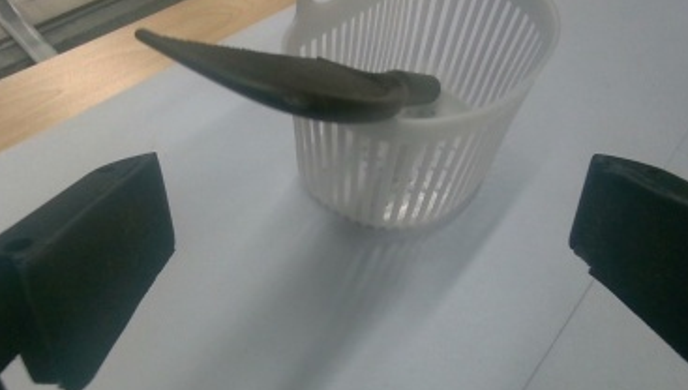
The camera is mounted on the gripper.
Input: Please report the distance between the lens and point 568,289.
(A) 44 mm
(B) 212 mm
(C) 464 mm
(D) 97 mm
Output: B
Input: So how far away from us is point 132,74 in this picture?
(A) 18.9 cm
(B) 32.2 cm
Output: B
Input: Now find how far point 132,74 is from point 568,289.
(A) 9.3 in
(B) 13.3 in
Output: B
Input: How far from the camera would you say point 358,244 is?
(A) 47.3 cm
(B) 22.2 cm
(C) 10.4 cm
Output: B
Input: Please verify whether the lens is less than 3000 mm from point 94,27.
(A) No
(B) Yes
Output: B
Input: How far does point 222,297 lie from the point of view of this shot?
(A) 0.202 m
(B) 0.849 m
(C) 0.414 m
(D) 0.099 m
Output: A
